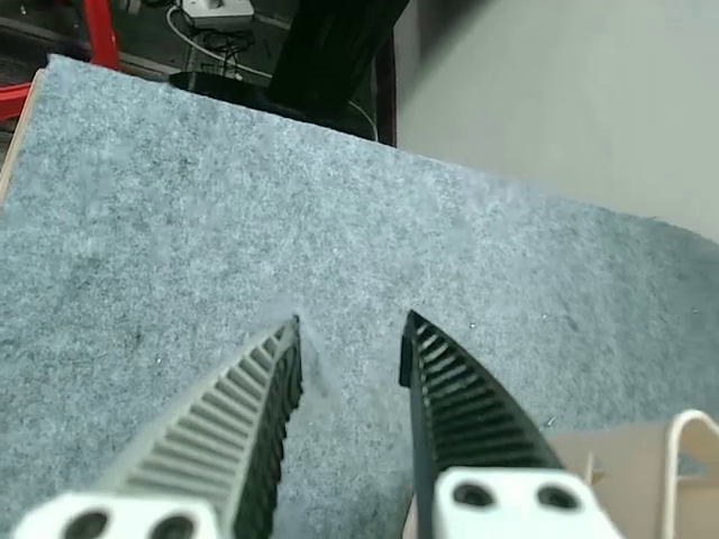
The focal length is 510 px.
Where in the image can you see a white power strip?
(219, 12)

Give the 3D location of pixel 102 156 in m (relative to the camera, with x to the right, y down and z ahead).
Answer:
(-0.146, -0.065, 0.291)

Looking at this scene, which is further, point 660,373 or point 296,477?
point 660,373

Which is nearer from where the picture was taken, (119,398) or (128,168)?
(119,398)

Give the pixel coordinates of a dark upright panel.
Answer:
(338, 57)

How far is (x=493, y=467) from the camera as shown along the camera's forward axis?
8.2 cm

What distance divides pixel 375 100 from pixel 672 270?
1.18 meters

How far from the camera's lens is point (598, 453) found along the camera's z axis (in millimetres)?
192

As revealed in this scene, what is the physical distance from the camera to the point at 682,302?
17.07 inches

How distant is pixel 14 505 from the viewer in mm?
220

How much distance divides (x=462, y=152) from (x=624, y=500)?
95.4 centimetres

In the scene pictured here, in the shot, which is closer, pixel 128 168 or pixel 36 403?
pixel 36 403

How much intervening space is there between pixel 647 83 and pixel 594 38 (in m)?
0.15

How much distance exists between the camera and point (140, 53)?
124.2 cm

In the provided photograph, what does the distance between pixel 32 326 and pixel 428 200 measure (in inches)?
9.91

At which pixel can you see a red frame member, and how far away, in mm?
[102,32], 924 mm

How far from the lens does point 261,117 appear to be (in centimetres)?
33.7

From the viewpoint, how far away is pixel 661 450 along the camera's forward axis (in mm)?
169

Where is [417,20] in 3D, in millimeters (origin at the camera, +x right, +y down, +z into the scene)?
(164, -689, 1405)

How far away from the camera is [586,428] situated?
347 millimetres
